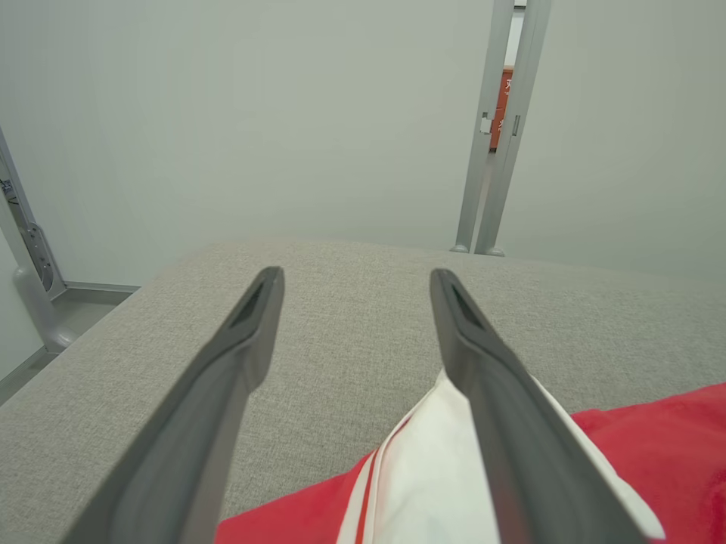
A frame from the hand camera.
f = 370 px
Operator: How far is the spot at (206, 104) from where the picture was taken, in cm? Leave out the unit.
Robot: 67.9
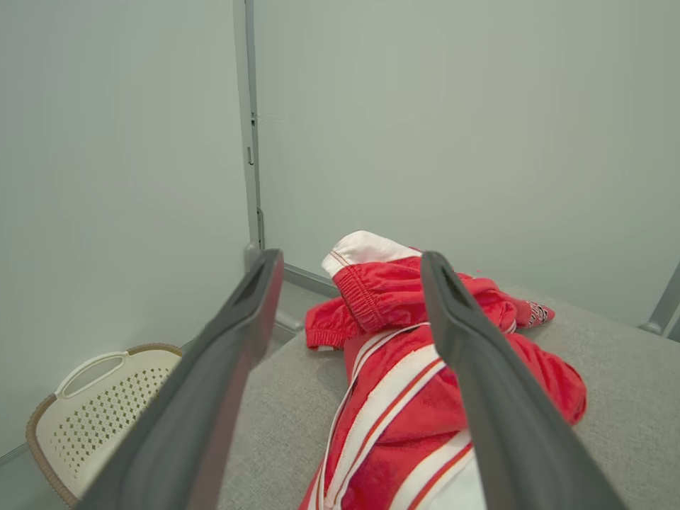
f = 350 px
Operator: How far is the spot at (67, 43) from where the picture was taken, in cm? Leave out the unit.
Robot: 41.4
